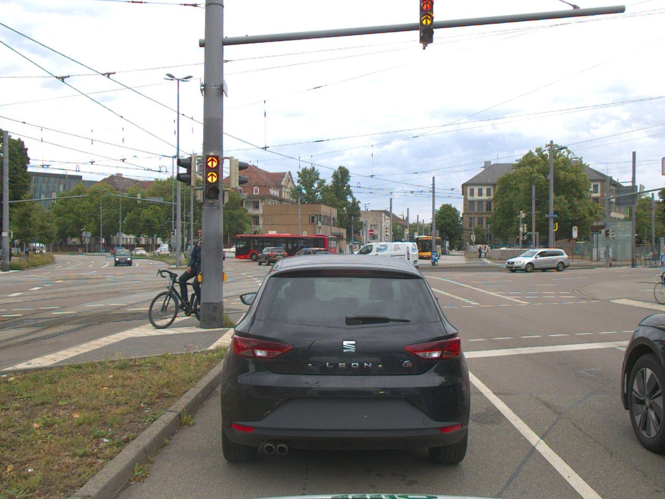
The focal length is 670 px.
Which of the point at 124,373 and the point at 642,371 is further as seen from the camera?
the point at 124,373

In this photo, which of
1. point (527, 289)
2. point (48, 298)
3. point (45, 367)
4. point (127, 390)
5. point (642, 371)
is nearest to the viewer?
point (642, 371)

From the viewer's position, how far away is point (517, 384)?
7719 millimetres

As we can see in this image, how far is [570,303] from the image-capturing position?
20995 millimetres

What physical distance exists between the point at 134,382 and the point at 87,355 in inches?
112

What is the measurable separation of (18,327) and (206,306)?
167 inches

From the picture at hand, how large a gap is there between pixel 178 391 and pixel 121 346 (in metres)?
4.27

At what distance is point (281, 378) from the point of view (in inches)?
165

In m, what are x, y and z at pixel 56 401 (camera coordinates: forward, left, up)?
(6.31, 2.57, -1.35)

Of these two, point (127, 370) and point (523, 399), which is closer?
point (523, 399)

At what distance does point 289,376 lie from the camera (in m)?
4.18

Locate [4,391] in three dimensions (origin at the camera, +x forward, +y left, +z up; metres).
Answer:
(6.74, 3.25, -1.34)

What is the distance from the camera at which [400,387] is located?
4069 mm

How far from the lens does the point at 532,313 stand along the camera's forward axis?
1737 centimetres

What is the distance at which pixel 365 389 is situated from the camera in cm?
418

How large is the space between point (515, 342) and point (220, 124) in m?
6.70

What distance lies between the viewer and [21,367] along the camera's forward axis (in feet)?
28.7

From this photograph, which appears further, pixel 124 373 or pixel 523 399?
pixel 124 373

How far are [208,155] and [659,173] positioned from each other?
14012mm

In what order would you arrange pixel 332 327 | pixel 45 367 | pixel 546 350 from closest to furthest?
pixel 332 327
pixel 45 367
pixel 546 350

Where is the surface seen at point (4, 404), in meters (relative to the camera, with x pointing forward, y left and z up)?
(6.14, 2.96, -1.33)

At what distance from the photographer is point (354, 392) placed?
412cm

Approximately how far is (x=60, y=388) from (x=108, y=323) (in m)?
7.86
